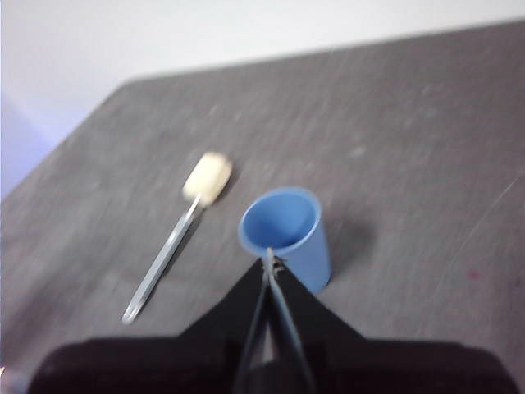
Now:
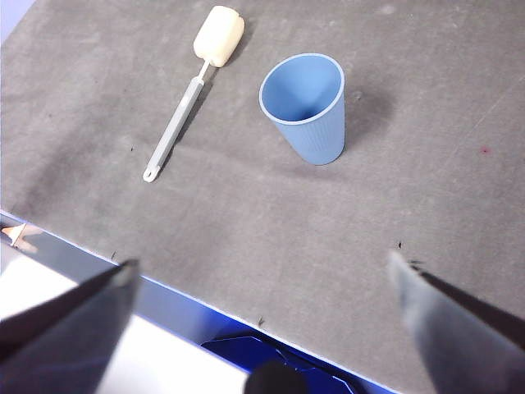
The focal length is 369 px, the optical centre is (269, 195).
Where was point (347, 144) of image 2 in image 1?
[333, 273]
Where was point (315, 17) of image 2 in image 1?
[296, 160]
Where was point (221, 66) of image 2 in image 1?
[209, 204]
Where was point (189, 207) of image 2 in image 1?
hidden
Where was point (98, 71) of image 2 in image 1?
[93, 213]
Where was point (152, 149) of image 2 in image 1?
[137, 285]
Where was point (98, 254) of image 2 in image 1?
out of view
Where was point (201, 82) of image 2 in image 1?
[189, 220]
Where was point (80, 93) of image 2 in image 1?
[73, 235]
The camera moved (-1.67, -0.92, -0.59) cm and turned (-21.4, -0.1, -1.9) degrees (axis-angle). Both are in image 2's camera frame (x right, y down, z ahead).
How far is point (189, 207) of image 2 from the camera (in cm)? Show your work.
Match in image 1: hidden, so can't triangulate
Estimated depth ≈ 47.0 cm
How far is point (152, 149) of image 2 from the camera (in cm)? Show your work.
Match in image 1: (137, 285)
Lens distortion: small
Corrected for the turn = (137, 285) rotated by (21.4, 0.1, 1.9) degrees = (139, 141)
Parallax in x = 139 − 152 = -13 px
Pixels from centre = 139 − 269 = -130 px
Depth = (focal length × move right − pixels from centre × move ahead) ÷ parallax = (369 × (-1.67) − (-130) × (-0.59)) ÷ (-13) = (-616.23 − 76.7) ÷ (-13) = -692.93 ÷ (-13) = 53.3 cm
